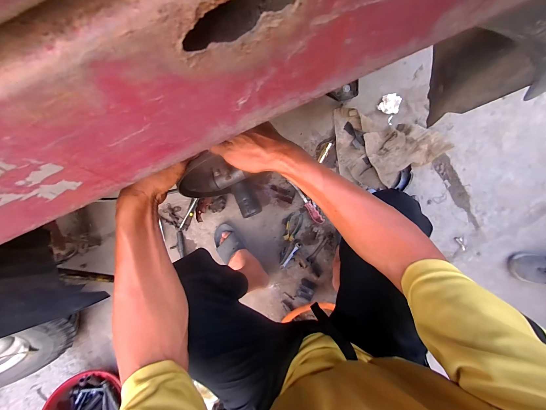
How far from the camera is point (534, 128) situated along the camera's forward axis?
86.7cm

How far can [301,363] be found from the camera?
0.469m

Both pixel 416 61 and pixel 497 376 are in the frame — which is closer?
pixel 497 376

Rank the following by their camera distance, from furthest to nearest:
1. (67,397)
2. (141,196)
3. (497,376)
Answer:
(67,397)
(141,196)
(497,376)

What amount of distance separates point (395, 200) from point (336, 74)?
1.290 feet

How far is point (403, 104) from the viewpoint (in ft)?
2.875

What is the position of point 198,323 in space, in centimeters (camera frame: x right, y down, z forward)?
(-14.5, 23.0, 44.7)

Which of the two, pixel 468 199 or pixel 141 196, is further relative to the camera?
pixel 468 199

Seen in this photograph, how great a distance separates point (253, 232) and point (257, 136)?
61.1cm

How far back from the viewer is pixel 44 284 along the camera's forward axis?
329mm

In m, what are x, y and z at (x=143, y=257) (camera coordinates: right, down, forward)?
(-0.178, 0.073, 0.317)

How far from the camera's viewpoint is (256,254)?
903 mm

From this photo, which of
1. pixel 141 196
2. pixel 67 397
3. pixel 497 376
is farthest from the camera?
pixel 67 397

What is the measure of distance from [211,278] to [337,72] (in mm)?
486

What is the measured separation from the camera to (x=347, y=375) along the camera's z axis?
1.079ft

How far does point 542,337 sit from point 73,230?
4.074 ft

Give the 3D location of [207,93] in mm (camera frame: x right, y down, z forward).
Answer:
(-17, -30, 61)

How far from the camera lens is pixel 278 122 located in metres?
0.854

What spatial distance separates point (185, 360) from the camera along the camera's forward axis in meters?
0.348

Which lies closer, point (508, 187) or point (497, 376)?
point (497, 376)

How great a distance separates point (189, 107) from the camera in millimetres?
63

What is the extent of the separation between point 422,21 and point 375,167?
0.826 m

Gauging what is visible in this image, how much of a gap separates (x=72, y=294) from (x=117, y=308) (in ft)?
0.329
